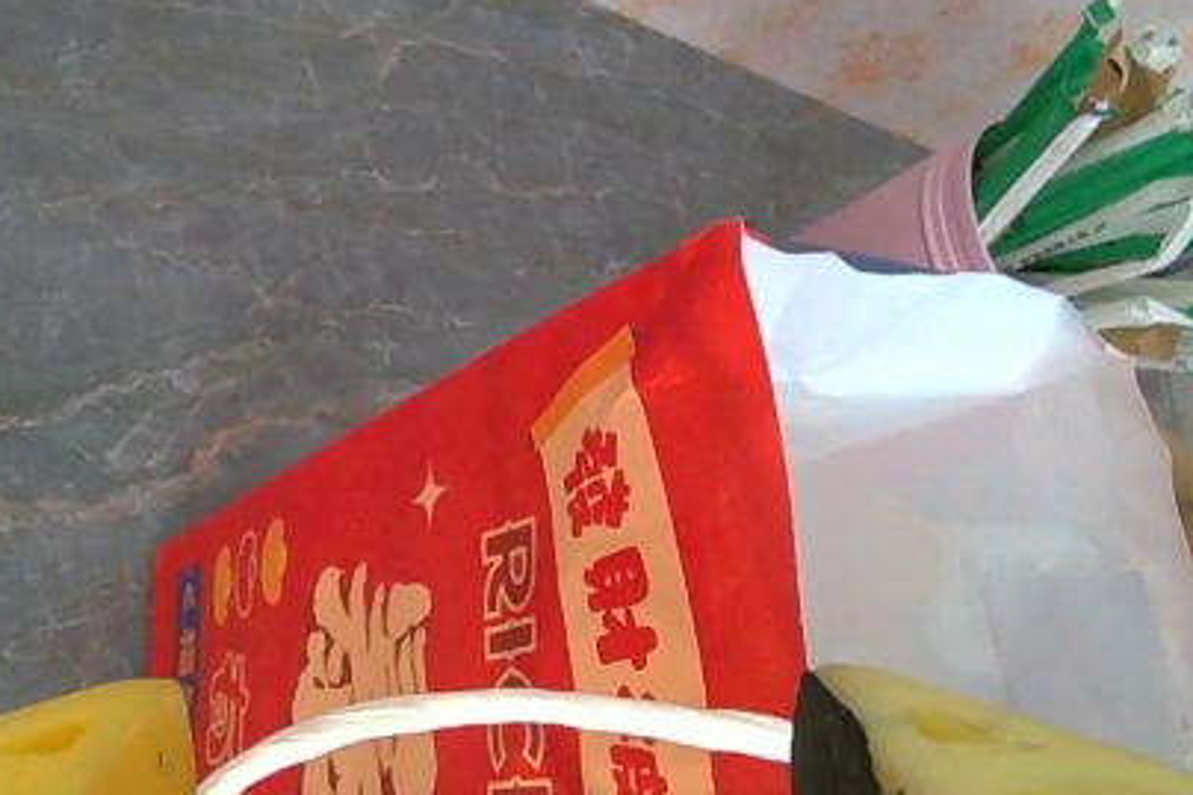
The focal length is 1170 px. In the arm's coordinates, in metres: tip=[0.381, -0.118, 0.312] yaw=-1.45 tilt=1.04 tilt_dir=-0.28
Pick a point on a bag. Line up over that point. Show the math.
Bag: pixel (577, 518)
Spot straight below the gripper: (216, 779)
Offset right in the image ≈ 0.060 m
Offset up in the image ≈ 0.043 m
Image right, in the arm's axes = (cos(yaw), sin(yaw)) = (cos(-1.45), sin(-1.45)) = (0.121, -0.993)
Image up, in the arm's axes = (-sin(yaw), cos(yaw)) = (0.993, 0.121)
Move = offset right * image right + offset up * image up = 0.060 * (0.121, -0.993) + 0.043 * (0.993, 0.121) = (0.050, -0.054) m
Goal = tip + move = (0.381, -0.118) + (0.050, -0.054) = (0.431, -0.172) m
Distance to move = sqrt(0.050^2 + (-0.054)^2) = 0.074 m
Lined up already (within 0.02 m)? 0.074 >= 0.02, so no
